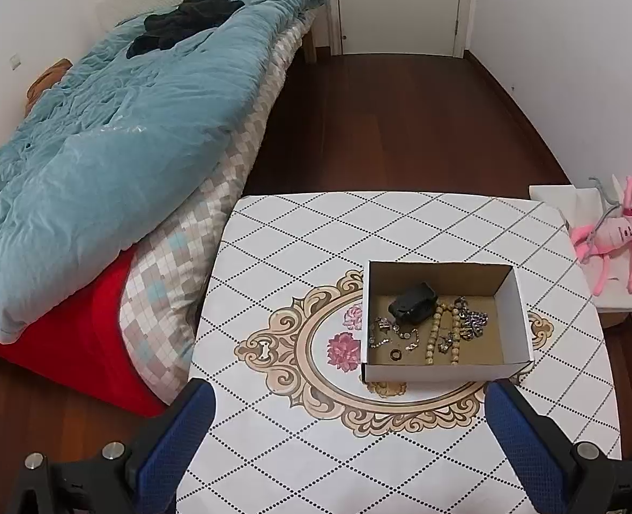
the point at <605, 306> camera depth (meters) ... 0.568
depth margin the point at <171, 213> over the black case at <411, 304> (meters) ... 0.173
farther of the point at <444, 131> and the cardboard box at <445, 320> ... point at <444, 131>
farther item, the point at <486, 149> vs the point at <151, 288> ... point at <486, 149>
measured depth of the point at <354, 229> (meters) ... 0.475
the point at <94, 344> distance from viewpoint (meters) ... 0.395
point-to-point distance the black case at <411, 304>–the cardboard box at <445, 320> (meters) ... 0.072
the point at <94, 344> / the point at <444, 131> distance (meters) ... 1.465
